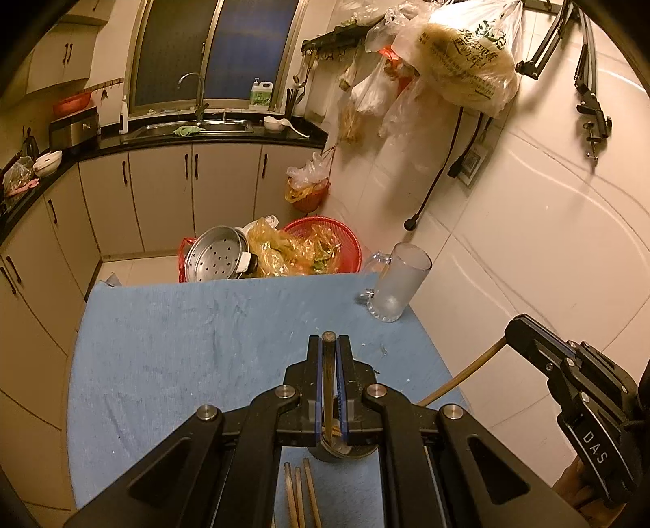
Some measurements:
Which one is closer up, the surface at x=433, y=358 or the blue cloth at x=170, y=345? blue cloth at x=170, y=345
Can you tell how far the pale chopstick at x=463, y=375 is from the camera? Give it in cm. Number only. 14.6
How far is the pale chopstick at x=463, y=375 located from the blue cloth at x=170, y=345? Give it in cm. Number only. 40.1
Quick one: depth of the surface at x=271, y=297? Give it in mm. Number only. 471
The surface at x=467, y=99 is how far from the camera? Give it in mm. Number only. 335
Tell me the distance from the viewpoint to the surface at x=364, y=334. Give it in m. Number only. 0.465
